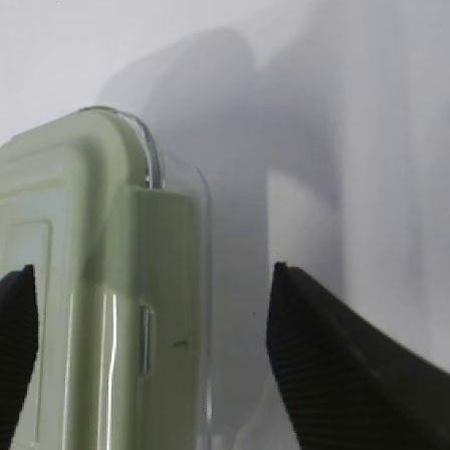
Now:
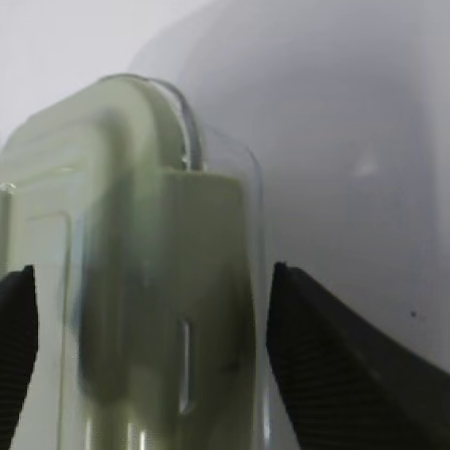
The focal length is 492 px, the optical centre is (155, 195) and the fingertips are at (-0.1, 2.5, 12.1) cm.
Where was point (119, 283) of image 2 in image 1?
[94, 280]
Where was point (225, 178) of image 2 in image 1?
[179, 194]
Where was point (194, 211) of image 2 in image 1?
[155, 221]
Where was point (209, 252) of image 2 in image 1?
[166, 253]
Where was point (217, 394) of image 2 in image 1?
[169, 363]
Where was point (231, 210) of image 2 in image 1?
[183, 220]
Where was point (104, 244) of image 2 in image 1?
[82, 248]
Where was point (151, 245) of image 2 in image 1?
[122, 249]
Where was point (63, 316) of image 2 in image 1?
[44, 309]
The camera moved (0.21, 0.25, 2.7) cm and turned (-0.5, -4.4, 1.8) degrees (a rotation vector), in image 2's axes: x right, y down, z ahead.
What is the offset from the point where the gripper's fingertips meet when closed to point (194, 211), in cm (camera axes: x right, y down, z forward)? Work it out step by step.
In image 1: (155, 221)
Lens distortion: small
Without the rotation = (155, 221) rotated by (0.5, 4.4, -1.8) degrees = (194, 216)
Shift in y = 216 - 211 = 5 px, too small to triangulate
Depth ~ 10.8 cm
Right of the camera = (x - centre x) * depth / focal length = (194 - 155) * 10.8 / 492 = 0.9 cm
Down from the camera = (y - centre y) * depth / focal length = (211 - 195) * 10.8 / 492 = 0.4 cm
From the fingertips = (right, down, depth) - fingertips = (0.9, 0.4, 10.8) - (-0.1, 2.5, 12.1) = (1.0, -2.1, -1.3) cm
Would closing now pinch that exact spot? no
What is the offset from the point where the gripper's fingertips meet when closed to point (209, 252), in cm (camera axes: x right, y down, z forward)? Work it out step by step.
In image 1: (166, 253)
Lens distortion: small
Without the rotation = (166, 253) rotated by (0.5, 4.4, -1.8) degrees = (206, 248)
Shift in y = 248 - 252 = -4 px, too small to triangulate
Depth ~ 10.8 cm
Right of the camera = (x - centre x) * depth / focal length = (209 - 155) * 10.8 / 492 = 1.2 cm
Down from the camera = (y - centre y) * depth / focal length = (252 - 195) * 10.8 / 492 = 1.3 cm
From the fingertips = (right, down, depth) - fingertips = (1.2, 1.3, 10.8) - (-0.1, 2.5, 12.1) = (1.3, -1.2, -1.3) cm
Would closing now pinch that exact spot? maybe
